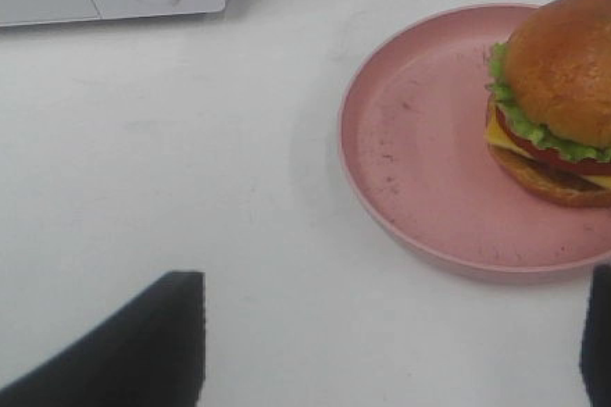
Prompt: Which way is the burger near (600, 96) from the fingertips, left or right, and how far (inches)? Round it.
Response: 4 right

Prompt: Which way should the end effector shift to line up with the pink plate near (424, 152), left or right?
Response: right

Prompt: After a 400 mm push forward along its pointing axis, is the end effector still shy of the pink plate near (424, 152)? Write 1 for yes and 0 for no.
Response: 0

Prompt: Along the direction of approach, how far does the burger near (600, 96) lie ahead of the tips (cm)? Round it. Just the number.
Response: 22

